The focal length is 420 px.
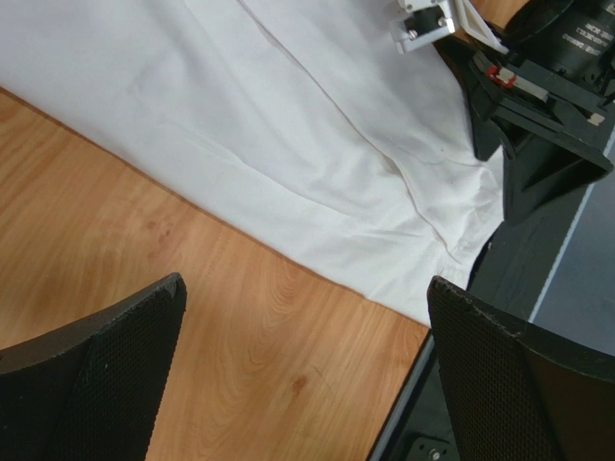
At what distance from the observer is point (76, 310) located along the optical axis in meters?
0.249

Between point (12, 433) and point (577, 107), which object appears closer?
point (12, 433)

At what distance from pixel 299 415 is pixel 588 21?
343 millimetres

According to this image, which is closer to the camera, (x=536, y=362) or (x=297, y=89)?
(x=536, y=362)

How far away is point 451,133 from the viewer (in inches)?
14.75

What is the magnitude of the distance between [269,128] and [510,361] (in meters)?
0.234

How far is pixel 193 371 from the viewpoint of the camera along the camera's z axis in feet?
0.963

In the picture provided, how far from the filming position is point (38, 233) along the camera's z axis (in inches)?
9.14

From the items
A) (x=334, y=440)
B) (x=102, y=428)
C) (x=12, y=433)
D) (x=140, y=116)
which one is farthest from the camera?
(x=334, y=440)

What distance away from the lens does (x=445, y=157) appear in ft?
1.235

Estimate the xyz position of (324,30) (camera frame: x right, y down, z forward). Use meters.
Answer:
(0.012, -0.141, 0.296)

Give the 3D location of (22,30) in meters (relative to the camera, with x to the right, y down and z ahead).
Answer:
(-0.145, -0.102, 0.212)

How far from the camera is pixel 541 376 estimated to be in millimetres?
77

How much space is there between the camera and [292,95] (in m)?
0.293

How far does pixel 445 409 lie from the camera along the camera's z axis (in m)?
0.443

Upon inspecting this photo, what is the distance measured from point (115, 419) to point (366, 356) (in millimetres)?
302

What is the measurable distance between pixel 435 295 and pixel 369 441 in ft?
1.033

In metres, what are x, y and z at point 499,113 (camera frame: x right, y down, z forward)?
(0.111, -0.067, 0.242)

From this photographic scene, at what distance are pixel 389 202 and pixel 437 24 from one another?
143 millimetres

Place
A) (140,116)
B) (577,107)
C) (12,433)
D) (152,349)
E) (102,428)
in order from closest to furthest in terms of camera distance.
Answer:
(12,433) → (102,428) → (152,349) → (140,116) → (577,107)

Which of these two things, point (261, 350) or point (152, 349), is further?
point (261, 350)

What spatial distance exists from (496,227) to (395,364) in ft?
0.567

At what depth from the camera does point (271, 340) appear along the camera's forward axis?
321 mm
